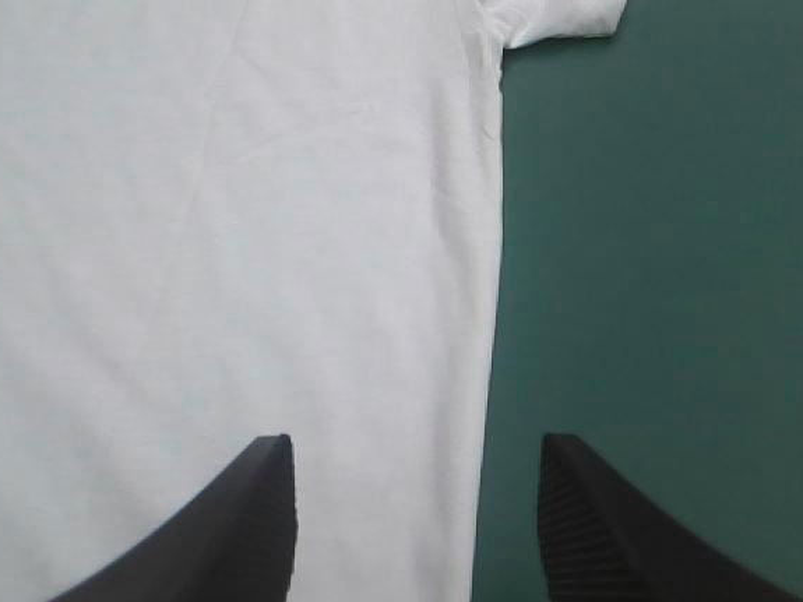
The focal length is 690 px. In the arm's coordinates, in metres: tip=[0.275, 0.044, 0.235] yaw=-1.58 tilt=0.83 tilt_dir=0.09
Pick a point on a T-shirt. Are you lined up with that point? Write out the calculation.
T-shirt: pixel (211, 238)
Spot straight below the gripper: (445, 570)
Offset right in the image ≈ -0.110 m
Offset up in the image ≈ 0.149 m
Image right, in the arm's axes = (cos(yaw), sin(yaw)) = (cos(-1.58), sin(-1.58)) = (-0.009, -1.000)
Image up, in the arm's axes = (-sin(yaw), cos(yaw)) = (1.000, -0.009)
Move = offset right * image right + offset up * image up = -0.110 * (-0.009, -1.000) + 0.149 * (1.000, -0.009) = (0.150, 0.109) m
New position = tip + move = (0.275, 0.044) + (0.150, 0.109) = (0.425, 0.153) m
Distance to move = sqrt(0.150^2 + 0.109^2) = 0.185 m
Lined up (within 0.02 m)? 0.185 >= 0.02, so no
